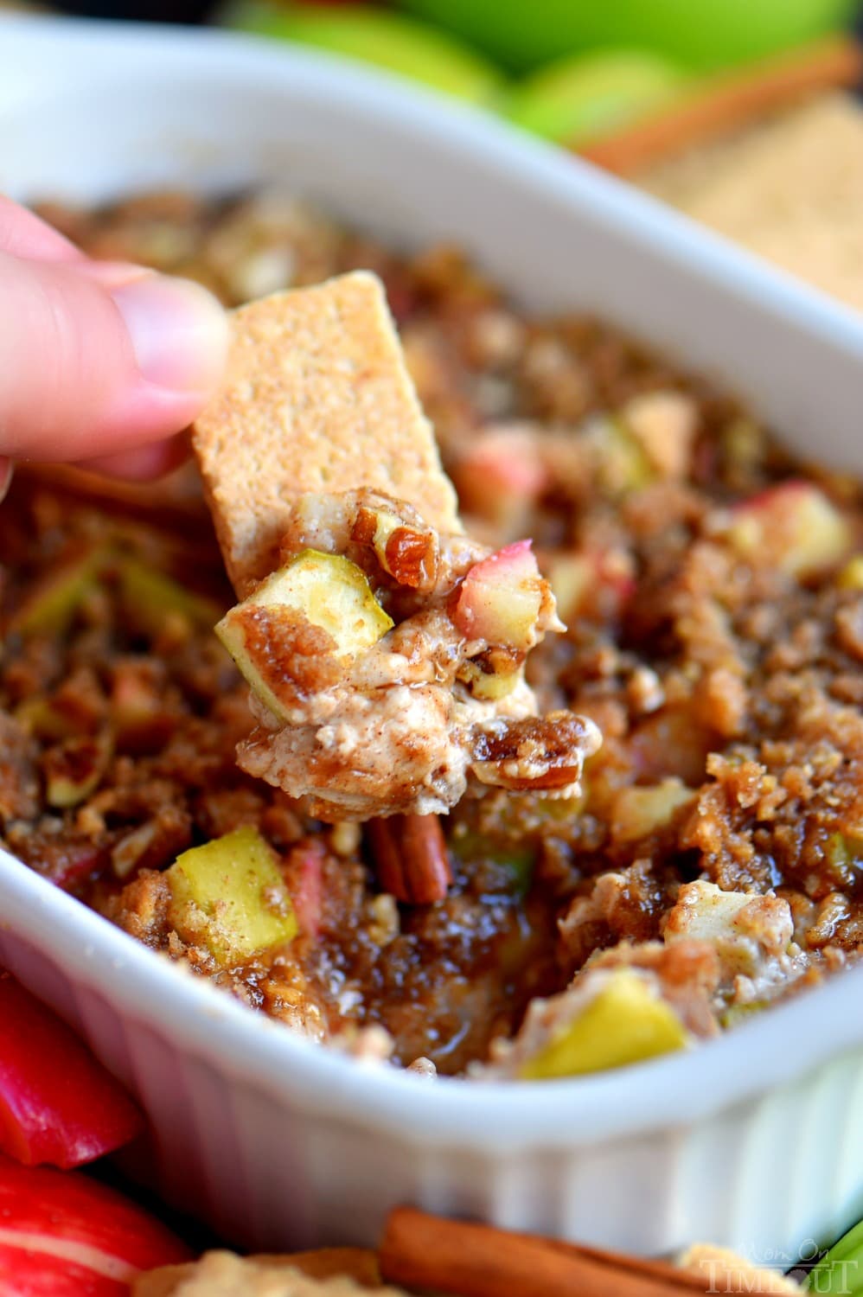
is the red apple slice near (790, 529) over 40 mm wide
no

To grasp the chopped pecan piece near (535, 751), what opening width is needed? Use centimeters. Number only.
0.9

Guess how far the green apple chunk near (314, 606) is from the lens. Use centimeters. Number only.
26.2

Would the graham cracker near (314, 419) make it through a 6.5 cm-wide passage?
yes

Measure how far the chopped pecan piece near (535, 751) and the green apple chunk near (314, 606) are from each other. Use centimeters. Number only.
3.2

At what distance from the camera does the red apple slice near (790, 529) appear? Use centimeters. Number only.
32.7

